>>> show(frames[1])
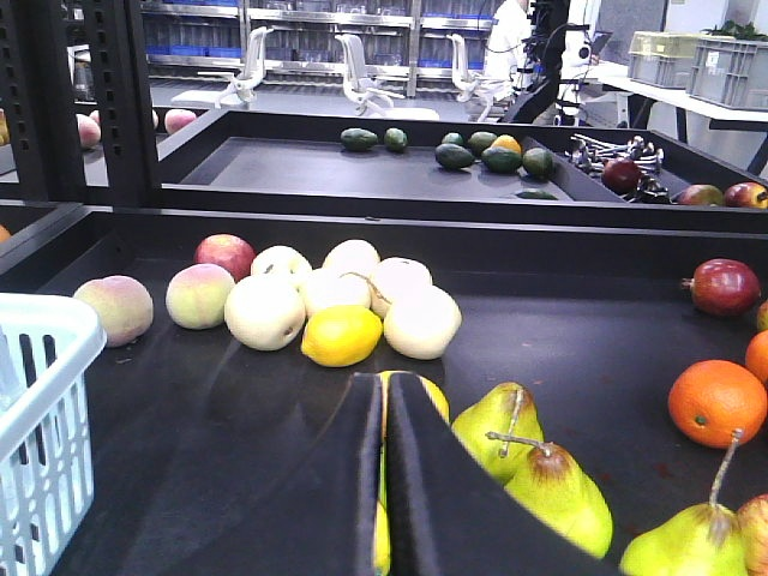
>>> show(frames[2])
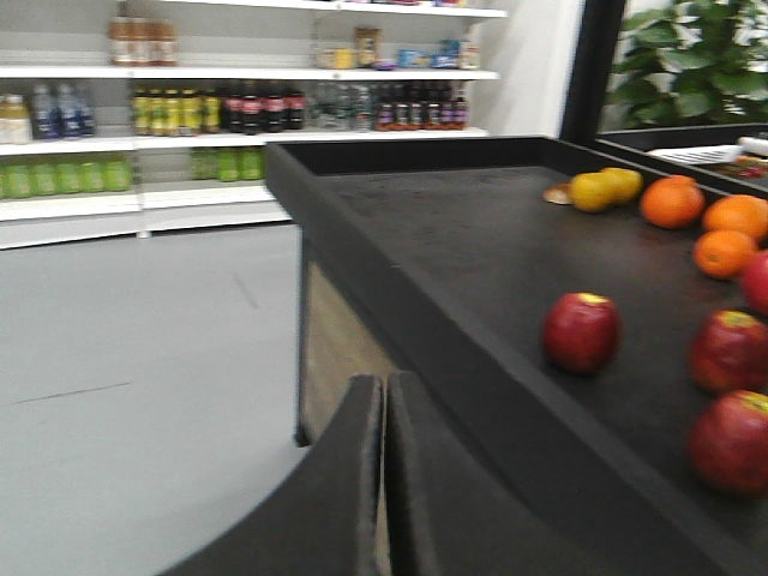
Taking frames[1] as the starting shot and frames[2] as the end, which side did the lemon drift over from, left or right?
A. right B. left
B.
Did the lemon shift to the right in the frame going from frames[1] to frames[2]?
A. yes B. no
A.
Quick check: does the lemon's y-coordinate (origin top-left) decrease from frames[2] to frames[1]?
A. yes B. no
B.
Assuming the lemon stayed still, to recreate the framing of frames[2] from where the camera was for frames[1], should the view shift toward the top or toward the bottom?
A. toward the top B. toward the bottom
B.
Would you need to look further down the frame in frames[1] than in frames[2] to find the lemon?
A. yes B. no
A.
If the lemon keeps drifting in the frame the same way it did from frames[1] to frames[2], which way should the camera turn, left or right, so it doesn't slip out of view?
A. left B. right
B.
